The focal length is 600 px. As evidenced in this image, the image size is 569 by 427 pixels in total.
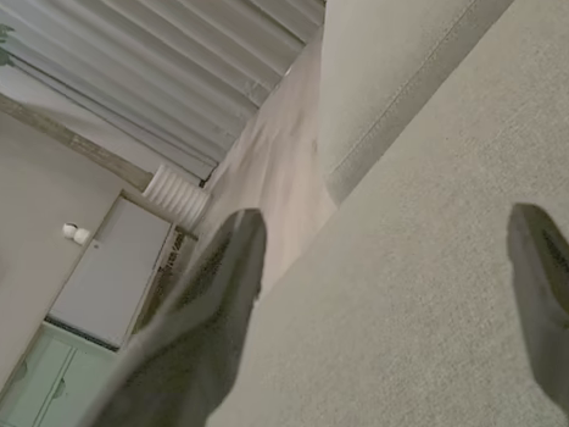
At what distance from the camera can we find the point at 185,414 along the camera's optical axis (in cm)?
7.8

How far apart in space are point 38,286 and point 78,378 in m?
0.846

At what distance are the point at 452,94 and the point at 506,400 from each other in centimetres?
24.8

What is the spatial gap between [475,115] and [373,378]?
6.46 inches

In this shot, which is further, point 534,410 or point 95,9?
point 95,9

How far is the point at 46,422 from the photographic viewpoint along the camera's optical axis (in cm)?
237.2

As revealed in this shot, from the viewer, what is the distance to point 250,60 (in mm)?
4141

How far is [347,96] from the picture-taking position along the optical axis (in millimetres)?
765

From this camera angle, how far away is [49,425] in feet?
7.796

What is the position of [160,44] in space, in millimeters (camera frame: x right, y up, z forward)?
(-823, 1139, 4148)

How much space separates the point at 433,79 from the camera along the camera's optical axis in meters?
0.645

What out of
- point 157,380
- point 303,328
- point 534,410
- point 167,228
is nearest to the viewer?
point 157,380

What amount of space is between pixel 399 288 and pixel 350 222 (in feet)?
0.428

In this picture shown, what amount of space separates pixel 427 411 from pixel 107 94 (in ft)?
14.541

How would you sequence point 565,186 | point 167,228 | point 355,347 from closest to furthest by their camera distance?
point 565,186
point 355,347
point 167,228

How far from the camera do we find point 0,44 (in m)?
3.530

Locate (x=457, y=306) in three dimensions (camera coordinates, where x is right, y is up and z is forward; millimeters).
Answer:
(78, -42, 265)

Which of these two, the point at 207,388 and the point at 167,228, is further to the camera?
the point at 167,228

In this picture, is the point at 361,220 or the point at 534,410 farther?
the point at 361,220

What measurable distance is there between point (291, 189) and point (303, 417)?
1.976 m

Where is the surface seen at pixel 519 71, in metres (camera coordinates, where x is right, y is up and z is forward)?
(0.134, 0.081, 0.323)

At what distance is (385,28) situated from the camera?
743 mm

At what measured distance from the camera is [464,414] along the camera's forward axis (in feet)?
0.757
